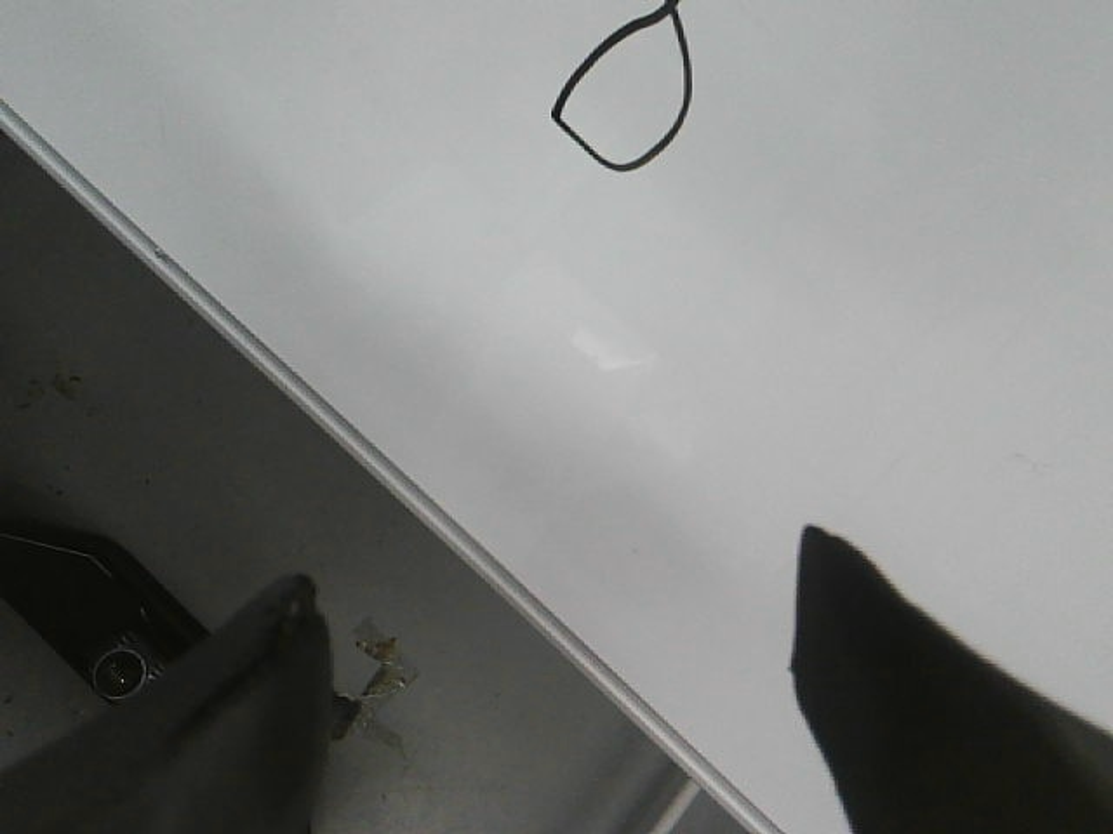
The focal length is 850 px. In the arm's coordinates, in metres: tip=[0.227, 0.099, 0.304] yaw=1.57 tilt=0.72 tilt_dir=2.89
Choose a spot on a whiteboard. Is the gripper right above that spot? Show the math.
Whiteboard: pixel (828, 317)
Spot straight below the gripper: (394, 694)
Offset right in the image: about 0.138 m
Offset up in the image: about 0.127 m
Image right, in the arm's axes = (cos(yaw), sin(yaw)) = (cos(1.57), sin(1.57)) = (0.001, 1.000)
Image up, in the arm's axes = (-sin(yaw), cos(yaw)) = (-1.000, 0.001)
Move = offset right * image right + offset up * image up = 0.138 * (0.001, 1.000) + 0.127 * (-1.000, 0.001) = (-0.127, 0.138) m
New position = tip + move = (0.227, 0.099) + (-0.127, 0.138) = (0.100, 0.237) m
Distance to move = sqrt((-0.127)^2 + 0.138^2) = 0.188 m
Lined up (within 0.02 m)? 0.188 >= 0.02, so no
